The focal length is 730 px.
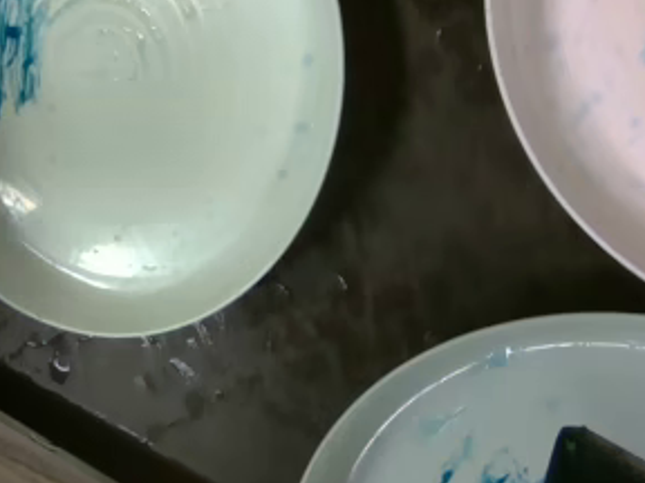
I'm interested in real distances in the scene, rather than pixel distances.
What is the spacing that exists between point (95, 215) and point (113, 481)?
0.111 m

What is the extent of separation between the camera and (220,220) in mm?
246

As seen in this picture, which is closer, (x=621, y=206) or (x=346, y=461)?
(x=621, y=206)

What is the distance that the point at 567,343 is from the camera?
0.220 meters

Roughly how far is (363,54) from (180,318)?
0.340ft

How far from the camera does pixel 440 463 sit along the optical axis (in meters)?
0.243

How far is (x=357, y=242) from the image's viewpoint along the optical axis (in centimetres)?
23.8

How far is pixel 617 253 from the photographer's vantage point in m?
0.198

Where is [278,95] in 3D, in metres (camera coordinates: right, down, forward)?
(-0.014, -0.047, 0.229)

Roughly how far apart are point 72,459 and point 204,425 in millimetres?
65

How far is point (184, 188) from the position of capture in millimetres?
247

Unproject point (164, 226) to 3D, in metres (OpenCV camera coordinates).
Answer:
(-0.056, -0.005, 0.253)

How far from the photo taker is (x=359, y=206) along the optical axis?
23.4 centimetres

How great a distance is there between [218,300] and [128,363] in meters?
0.065

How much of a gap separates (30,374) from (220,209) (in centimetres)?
12.0

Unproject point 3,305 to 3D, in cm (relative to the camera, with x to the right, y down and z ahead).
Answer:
(-13.3, 2.7, 28.7)

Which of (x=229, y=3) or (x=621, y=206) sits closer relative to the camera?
(x=621, y=206)

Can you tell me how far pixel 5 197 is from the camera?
0.890ft

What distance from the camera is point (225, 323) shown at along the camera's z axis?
0.259 m

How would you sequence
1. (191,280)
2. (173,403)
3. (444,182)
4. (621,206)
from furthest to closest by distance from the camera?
(173,403) → (191,280) → (444,182) → (621,206)

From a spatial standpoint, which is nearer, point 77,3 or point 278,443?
point 77,3

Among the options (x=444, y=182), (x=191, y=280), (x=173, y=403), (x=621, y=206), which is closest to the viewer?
(x=621, y=206)

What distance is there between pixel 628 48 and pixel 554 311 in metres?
0.077
